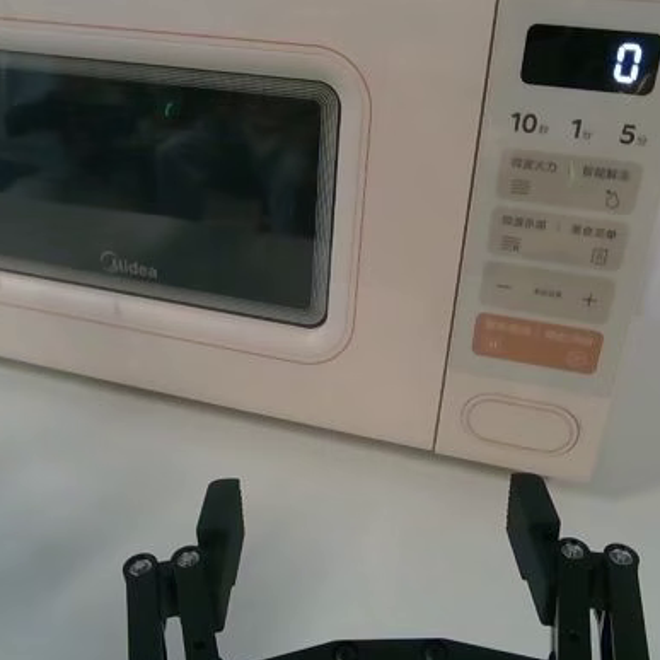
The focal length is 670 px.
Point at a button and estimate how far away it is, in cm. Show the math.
Pixel: (524, 425)
Endpoints: (461, 412), (578, 434)
Size in the image = √((578 - 461)² + (434 - 412)²) = 119 px
Actual size ≈ 5.9 cm
Distance from the camera = focal length · actual size / size in the image = 670 · 5.9 / 119 = 33.2 cm
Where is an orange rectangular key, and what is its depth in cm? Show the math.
Pixel: (536, 343)
Endpoints: (475, 333), (599, 353)
Size in the image = √((599 - 475)² + (353 - 333)²) = 126 px
Actual size ≈ 5.9 cm
Distance from the camera = focal length · actual size / size in the image = 670 · 5.9 / 126 = 31.4 cm
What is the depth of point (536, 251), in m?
0.307
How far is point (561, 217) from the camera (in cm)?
29.8
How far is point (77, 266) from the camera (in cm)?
38.3
